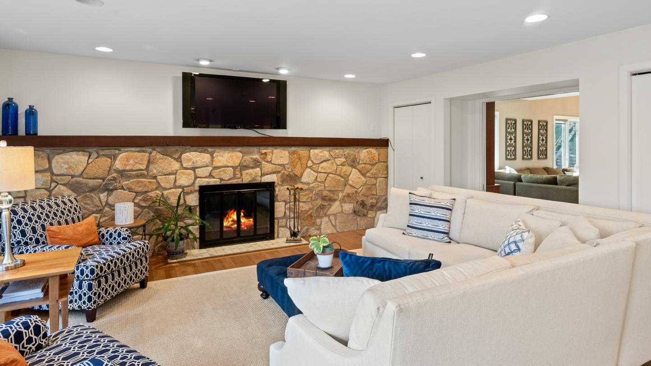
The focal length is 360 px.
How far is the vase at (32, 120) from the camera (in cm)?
393.2
